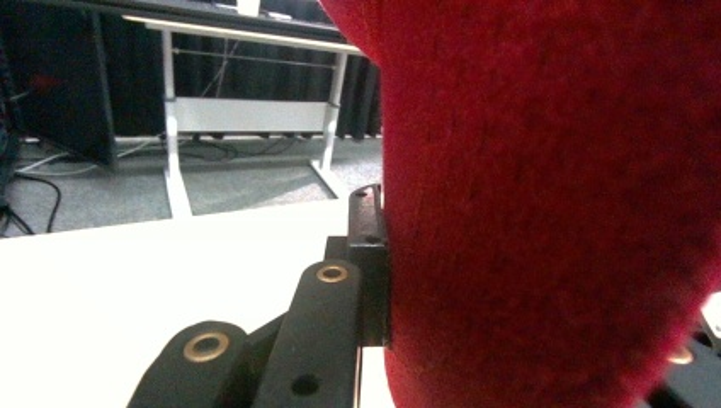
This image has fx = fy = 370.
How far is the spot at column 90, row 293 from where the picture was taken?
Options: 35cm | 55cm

35cm

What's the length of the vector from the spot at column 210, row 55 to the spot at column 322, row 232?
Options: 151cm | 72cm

151cm

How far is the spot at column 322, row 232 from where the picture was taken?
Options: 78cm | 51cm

51cm

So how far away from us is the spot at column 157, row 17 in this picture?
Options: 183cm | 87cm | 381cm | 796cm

87cm

